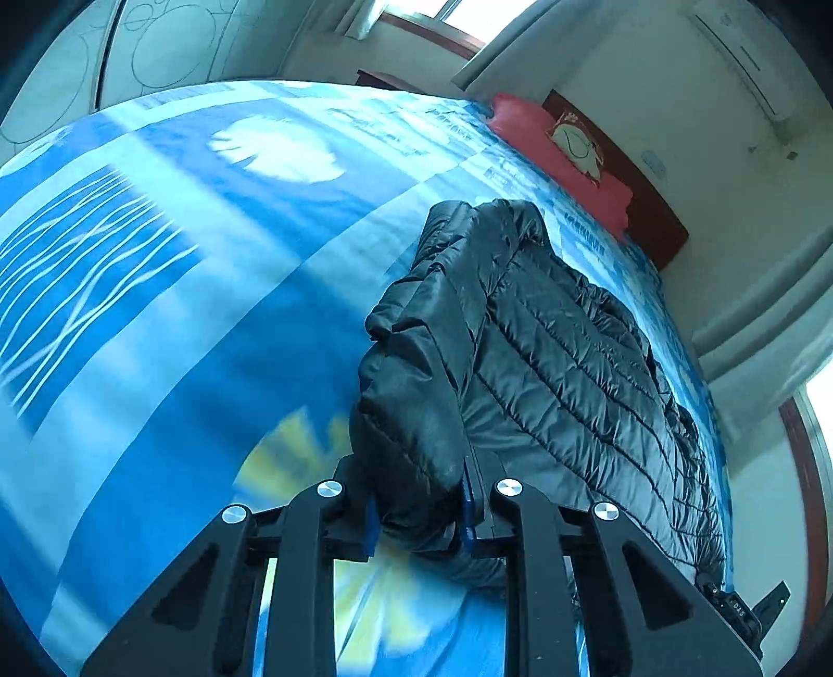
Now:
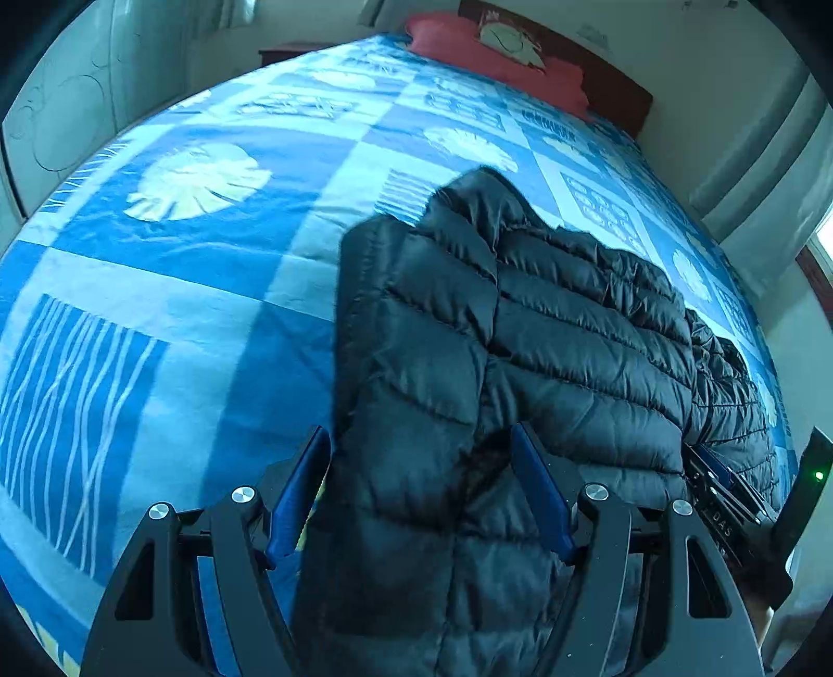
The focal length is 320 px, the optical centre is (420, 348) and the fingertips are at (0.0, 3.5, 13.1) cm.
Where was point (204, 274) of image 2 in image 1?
[259, 221]
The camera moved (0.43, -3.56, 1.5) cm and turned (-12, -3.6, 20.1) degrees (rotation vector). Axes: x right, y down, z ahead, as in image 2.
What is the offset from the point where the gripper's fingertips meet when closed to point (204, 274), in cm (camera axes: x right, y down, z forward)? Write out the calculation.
Match in image 1: (259, 221)
Lens distortion: noticeable, but triangulation still works here
Without the rotation = (259, 221) rotated by (12, 3.6, -20.1) degrees = (223, 210)
Parallax in y = 210 - 274 = -64 px
Pixels from centre = 210 - 348 = -138 px
Depth = (focal length * move down - pixels from centre * move ahead) / parallax = (320 * (-3.56) - (-138) * 1.5) / (-64) = (-1139.2 - (-207)) / (-64) = -932.2 / (-64) = 14.6 cm
Right of the camera ~ -12.1 cm
Down from the camera ~ -4.2 cm
From the fingertips = (right, down, depth) - fingertips = (-12.1, -4.2, 14.6) - (0.0, 3.5, 13.1) = (-12.1, -7.7, 1.5) cm
Would the fingertips close on that exact spot? no
